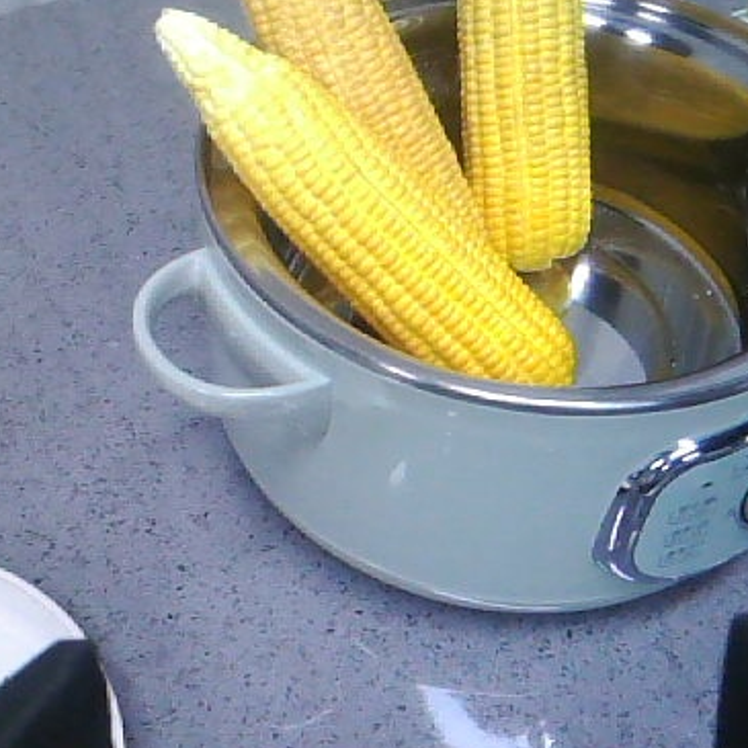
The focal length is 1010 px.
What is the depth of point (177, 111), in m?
0.595
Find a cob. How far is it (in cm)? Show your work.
Position in the image: (431, 287)
Edges: (308, 253), (402, 164)
Size in the image = √((402 - 308)² + (253 - 164)²) = 129 px
Actual size ≈ 4.3 cm
Depth = focal length · actual size / size in the image = 1010 · 4.3 / 129 = 33.7 cm
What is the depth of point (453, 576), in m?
0.348
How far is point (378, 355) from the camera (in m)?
0.294
